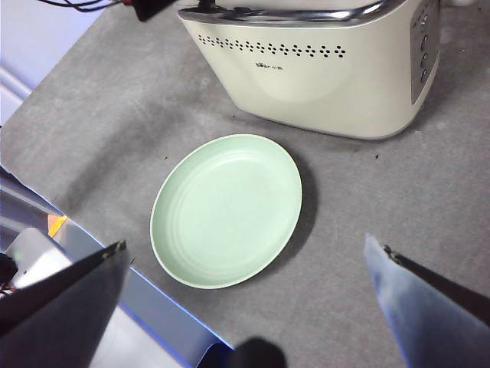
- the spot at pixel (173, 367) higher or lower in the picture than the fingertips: lower
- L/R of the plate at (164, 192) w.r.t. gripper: left
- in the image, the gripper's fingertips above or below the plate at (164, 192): below
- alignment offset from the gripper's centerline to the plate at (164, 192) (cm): left by 11.3, down by 10.4
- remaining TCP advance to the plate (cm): 30.4
